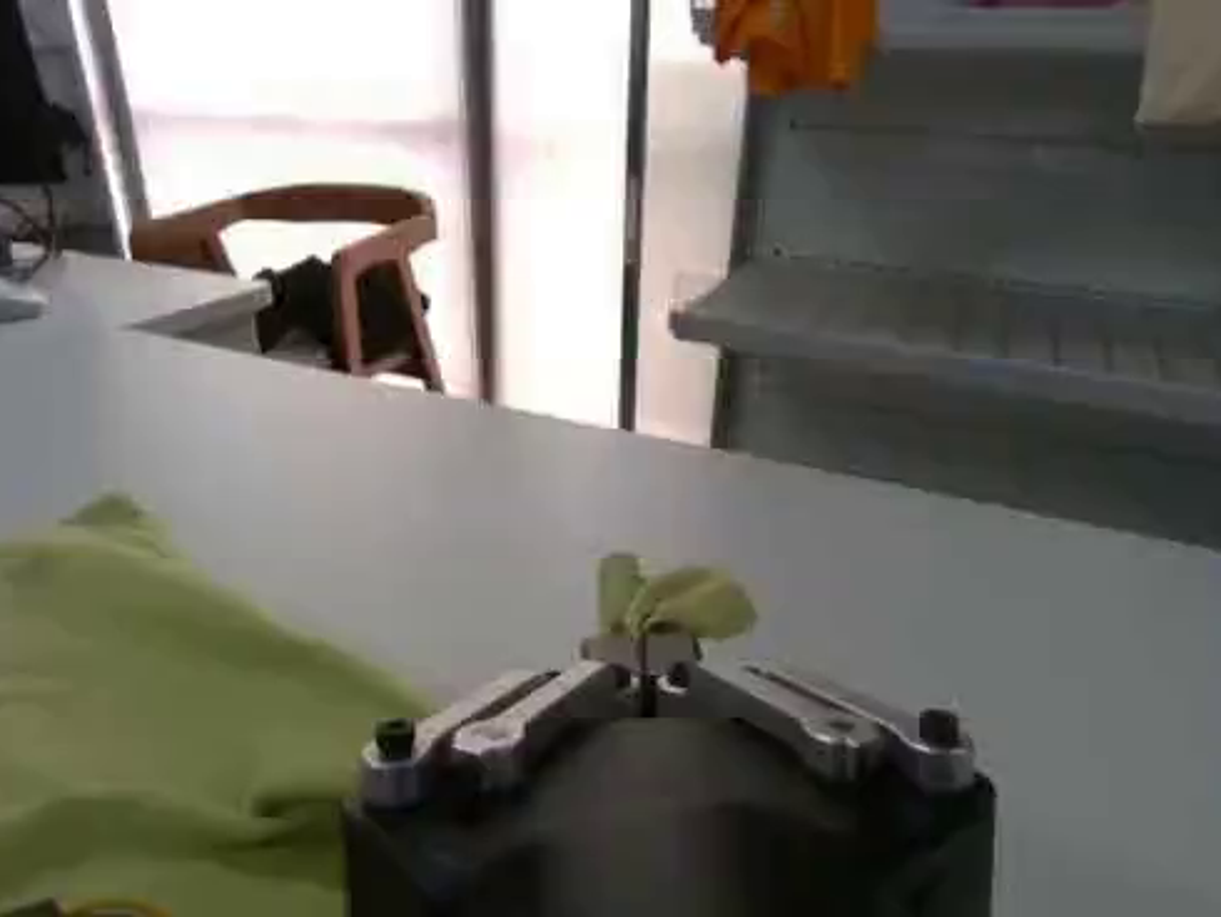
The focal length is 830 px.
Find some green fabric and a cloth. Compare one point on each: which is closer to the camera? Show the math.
Green fabric: at (88, 741), depth ≈ 31.3 cm
Cloth: at (801, 38), depth ≈ 90.9 cm
Comparison: 31.3 < 90.9
Closer to the camera: green fabric
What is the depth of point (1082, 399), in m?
0.929
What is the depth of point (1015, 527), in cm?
47.9
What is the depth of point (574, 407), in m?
1.962
